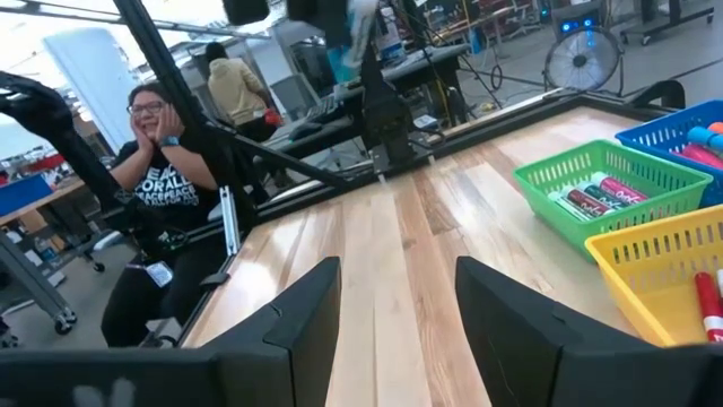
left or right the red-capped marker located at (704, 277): right
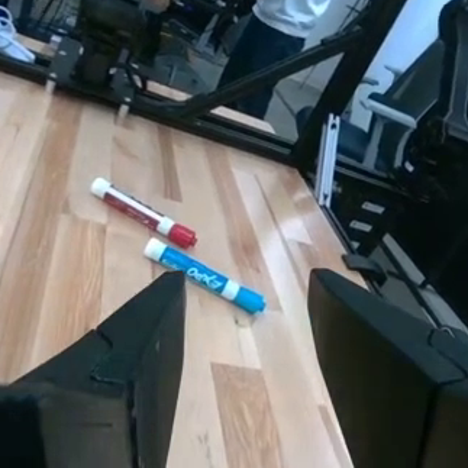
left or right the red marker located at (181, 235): left
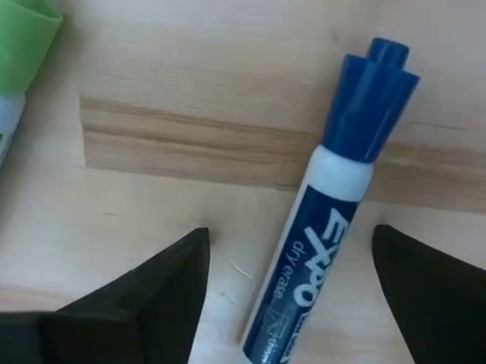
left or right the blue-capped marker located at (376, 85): right
